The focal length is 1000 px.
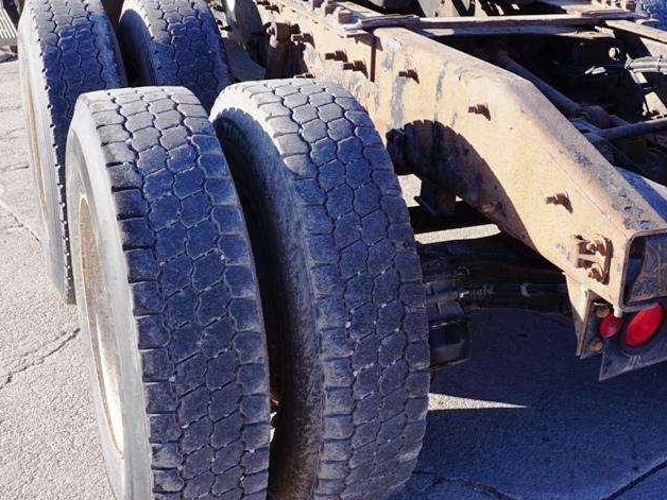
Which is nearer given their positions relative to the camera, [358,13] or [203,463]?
[203,463]

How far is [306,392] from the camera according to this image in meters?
2.39

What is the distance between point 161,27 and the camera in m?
4.09

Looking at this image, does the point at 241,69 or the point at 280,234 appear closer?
the point at 280,234

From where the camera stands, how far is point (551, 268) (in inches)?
118

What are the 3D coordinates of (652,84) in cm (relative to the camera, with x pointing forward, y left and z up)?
(349, -113, 59)

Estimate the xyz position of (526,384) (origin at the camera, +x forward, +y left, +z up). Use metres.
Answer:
(3.54, -0.69, -0.48)

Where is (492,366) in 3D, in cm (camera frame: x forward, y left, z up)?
(366, -59, -43)

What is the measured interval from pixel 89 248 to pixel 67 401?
2.62 ft

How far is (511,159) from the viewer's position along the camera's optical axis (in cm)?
245

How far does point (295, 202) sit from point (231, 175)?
0.20 m

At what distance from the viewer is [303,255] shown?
2.32 metres

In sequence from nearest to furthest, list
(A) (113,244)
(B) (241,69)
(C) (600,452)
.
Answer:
(A) (113,244), (C) (600,452), (B) (241,69)

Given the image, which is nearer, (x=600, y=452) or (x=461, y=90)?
(x=461, y=90)

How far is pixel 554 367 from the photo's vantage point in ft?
12.0

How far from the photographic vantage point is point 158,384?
2.26 metres

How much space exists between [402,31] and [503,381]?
51.1 inches

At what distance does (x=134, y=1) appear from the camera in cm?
435

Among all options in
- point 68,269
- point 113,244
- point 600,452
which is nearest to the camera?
point 113,244

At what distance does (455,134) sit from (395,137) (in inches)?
14.2

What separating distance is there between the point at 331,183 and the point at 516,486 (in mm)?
1221

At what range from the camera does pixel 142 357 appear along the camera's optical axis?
2246 millimetres

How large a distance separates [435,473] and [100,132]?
4.74ft
